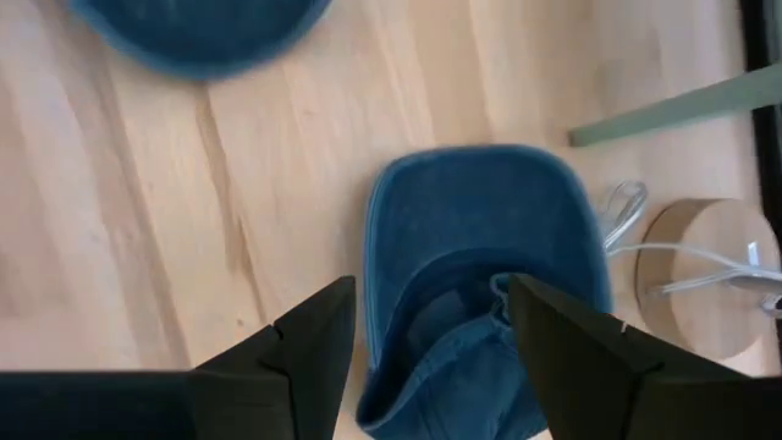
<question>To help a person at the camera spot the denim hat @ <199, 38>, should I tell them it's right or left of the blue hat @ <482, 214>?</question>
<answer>left</answer>
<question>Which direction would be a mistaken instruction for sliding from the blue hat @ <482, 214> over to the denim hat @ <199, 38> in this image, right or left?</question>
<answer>right</answer>
